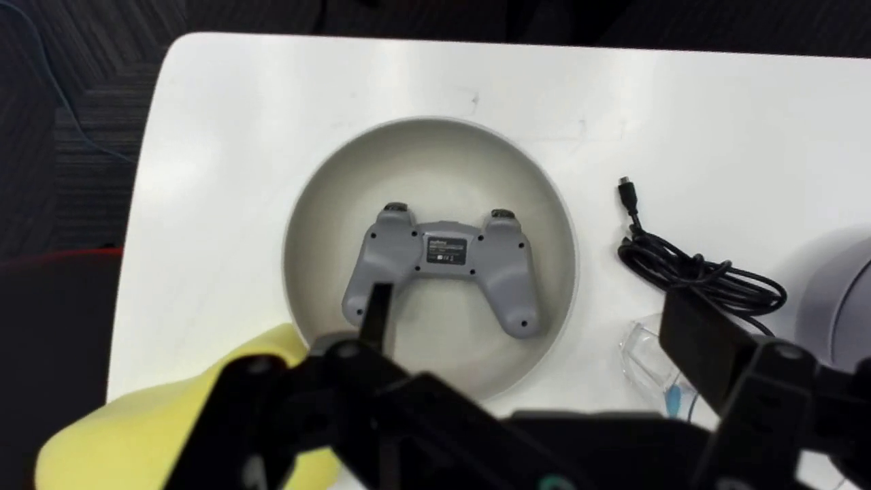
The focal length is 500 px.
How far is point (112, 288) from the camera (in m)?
0.75
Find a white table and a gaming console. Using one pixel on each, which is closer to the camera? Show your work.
White table: pixel (218, 171), depth ≈ 42.3 cm
Gaming console: pixel (445, 252), depth ≈ 38.3 cm
Depths: 38.3 < 42.3
Closer to the camera: gaming console
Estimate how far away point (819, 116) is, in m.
0.40
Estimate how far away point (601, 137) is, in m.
0.41
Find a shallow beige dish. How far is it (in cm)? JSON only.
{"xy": [435, 171], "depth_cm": 40.7}
